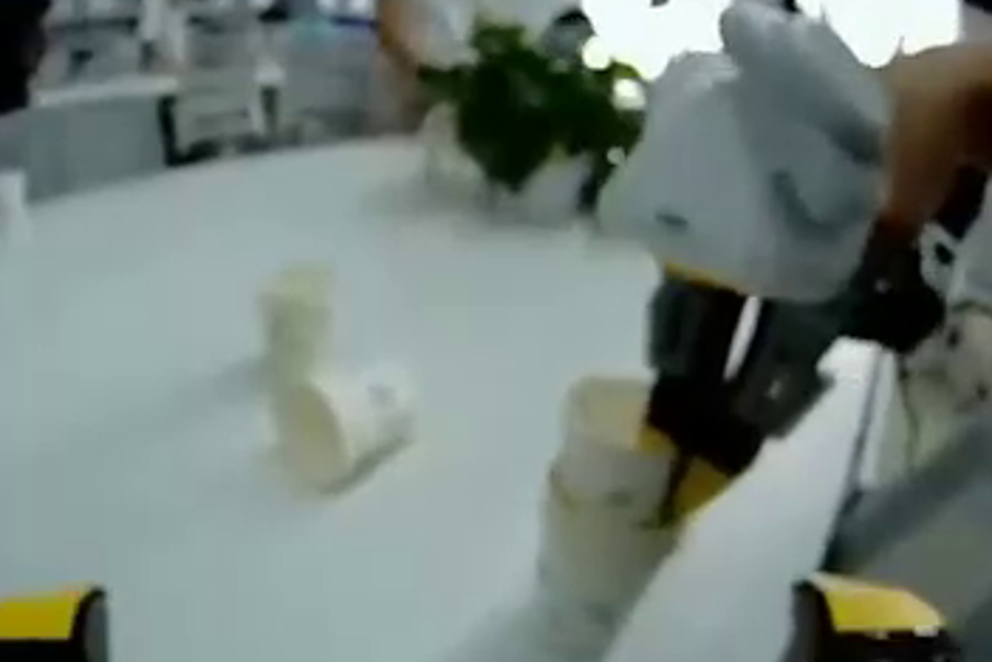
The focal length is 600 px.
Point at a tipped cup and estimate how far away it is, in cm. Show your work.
Location: (349, 422)
Opposite edges: (322, 371), (369, 465)
Size in pixels = sqrt((369 - 322)^2 + (465 - 371)^2) = 105 px
Physical size ≈ 8.6 cm
Depth = focal length * physical size / size in pixels = 600 * 8.6 / 105 = 49.1 cm
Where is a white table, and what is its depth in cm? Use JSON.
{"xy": [35, 462], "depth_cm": 47.5}
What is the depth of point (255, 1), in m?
5.531
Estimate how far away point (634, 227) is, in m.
0.180
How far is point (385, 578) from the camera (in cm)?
42.5
